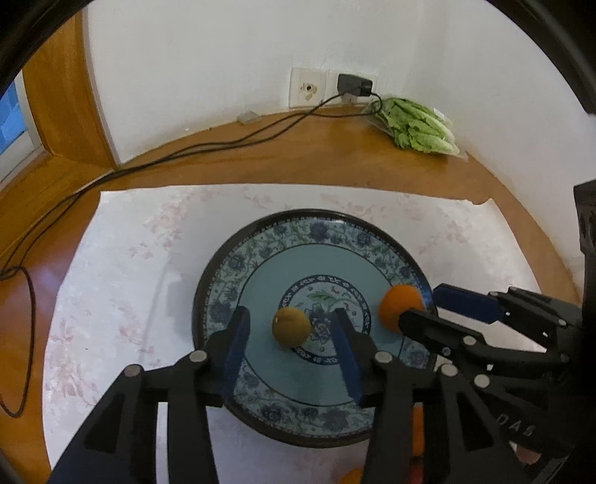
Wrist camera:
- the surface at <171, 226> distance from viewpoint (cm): 19.6
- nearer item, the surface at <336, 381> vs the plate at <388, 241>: surface at <336, 381>
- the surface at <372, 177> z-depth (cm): 28.1
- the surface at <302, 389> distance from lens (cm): 12.5
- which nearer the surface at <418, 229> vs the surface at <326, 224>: surface at <326, 224>
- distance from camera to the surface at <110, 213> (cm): 20.2
